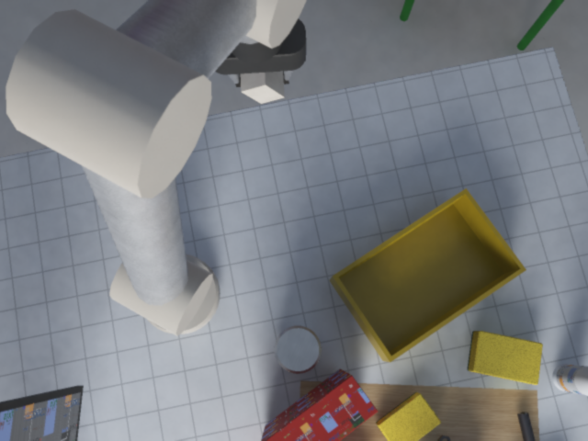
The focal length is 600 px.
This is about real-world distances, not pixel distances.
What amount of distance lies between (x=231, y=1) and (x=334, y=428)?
1.905 ft

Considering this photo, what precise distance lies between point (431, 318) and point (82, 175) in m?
0.685

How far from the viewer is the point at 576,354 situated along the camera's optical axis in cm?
104.7

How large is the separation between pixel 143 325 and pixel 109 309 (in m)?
0.068

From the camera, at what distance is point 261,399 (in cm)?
102.7

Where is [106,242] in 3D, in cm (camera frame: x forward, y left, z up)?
(107.8, 34.1, -3.9)

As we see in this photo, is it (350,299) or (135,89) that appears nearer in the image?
(135,89)

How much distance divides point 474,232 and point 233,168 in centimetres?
45.2

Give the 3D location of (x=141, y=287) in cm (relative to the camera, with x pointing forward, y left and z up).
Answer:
(77.3, 19.8, -8.7)

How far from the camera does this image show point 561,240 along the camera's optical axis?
1.087m

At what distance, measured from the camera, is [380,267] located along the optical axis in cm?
107.1

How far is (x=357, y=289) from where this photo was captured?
1.063 metres

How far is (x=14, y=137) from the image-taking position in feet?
6.036

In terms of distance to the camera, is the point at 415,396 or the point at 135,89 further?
the point at 415,396

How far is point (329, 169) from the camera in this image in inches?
43.65

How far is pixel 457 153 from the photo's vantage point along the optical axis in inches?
43.97

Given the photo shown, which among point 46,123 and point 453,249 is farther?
point 453,249
